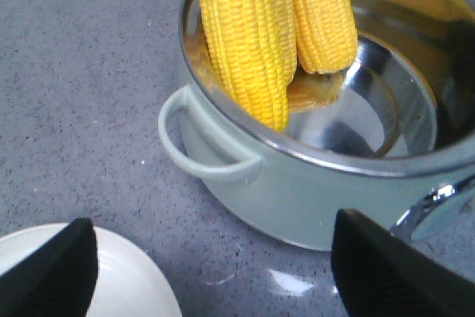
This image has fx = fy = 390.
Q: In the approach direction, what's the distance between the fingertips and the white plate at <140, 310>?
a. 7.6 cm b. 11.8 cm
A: b.
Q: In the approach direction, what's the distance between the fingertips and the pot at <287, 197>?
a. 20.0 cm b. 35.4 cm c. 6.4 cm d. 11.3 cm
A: d.
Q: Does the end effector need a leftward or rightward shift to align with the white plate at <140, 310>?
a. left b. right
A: a.
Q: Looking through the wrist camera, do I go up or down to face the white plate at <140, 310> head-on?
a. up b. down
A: b.
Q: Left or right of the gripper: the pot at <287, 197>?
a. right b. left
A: a.
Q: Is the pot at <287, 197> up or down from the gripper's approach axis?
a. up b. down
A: b.
